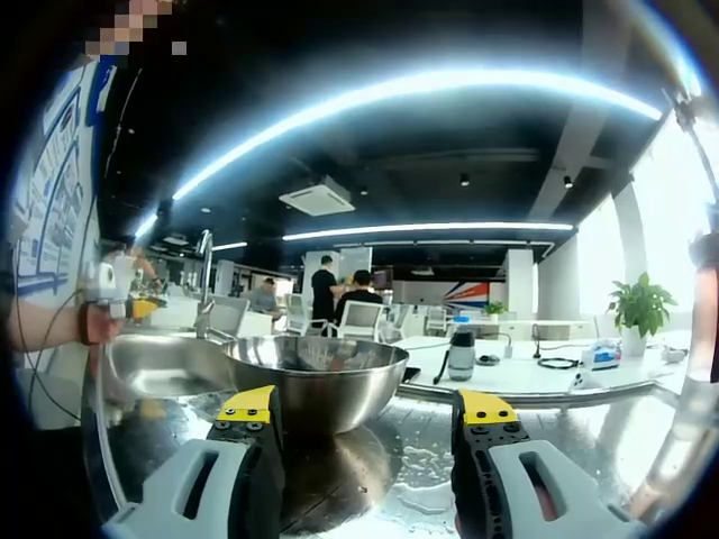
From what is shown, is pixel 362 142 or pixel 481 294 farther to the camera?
pixel 481 294

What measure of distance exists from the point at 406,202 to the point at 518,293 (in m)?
3.281

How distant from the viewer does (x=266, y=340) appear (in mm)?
288

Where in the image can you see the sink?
(157, 361)

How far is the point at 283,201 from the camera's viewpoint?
11.446 feet

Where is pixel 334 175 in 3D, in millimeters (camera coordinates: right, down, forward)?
(-530, -1423, 3132)

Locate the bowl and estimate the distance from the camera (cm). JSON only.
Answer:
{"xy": [319, 378], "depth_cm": 15.5}

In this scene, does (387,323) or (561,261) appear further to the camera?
(561,261)

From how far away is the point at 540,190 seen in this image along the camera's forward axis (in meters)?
2.768

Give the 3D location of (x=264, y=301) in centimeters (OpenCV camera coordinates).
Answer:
(-200.3, 47.3, 412.4)

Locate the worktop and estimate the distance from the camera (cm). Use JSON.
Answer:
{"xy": [422, 455], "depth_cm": 17.4}

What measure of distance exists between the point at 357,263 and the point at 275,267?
2.025 m

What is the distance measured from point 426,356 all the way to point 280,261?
5122mm

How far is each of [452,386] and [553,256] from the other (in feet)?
18.517

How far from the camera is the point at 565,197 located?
2.723 m

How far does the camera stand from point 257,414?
0.238 ft

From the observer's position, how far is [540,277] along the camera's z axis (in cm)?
493.8

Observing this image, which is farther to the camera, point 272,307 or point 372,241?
point 372,241

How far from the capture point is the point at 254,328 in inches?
74.61

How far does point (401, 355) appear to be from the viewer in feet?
0.852
